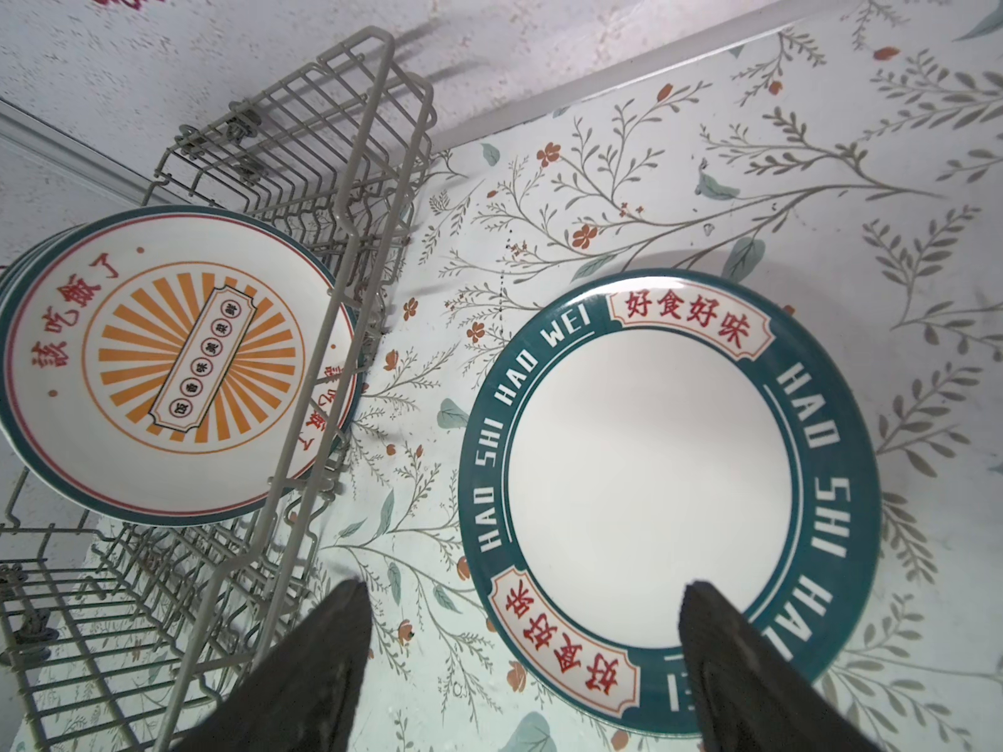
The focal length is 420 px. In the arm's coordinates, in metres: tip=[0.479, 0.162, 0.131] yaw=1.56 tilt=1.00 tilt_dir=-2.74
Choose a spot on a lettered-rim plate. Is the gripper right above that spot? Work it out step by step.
Lettered-rim plate: pixel (816, 591)
Where the gripper would land: (657, 584)
Offset right in the image: about 0.057 m
Offset up in the image: about -0.001 m
Image right, in the arm's axes = (cos(yaw), sin(yaw)) = (cos(1.56), sin(1.56)) = (0.011, 1.000)
Image up, in the arm's axes = (-sin(yaw), cos(yaw)) = (-1.000, 0.011)
Move = offset right * image right + offset up * image up = 0.057 * (0.011, 1.000) + (-0.001) * (-1.000, 0.011) = (0.002, 0.057) m
Goal = tip + move = (0.479, 0.162) + (0.002, 0.057) = (0.481, 0.219) m
Distance to move = sqrt(0.002^2 + 0.057^2) = 0.057 m
Lined up (within 0.02 m)? 0.057 >= 0.02, so no
